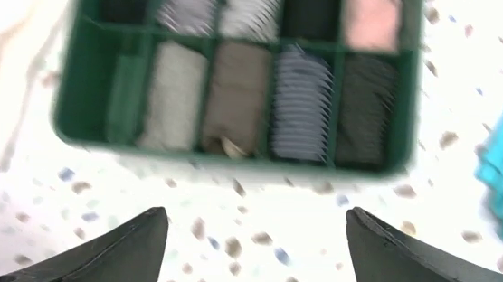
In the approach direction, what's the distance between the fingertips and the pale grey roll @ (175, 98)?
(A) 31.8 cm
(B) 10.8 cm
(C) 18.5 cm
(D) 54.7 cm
(C)
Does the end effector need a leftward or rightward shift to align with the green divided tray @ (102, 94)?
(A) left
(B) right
(A)
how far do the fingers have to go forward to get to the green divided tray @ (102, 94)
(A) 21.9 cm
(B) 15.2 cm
(A)
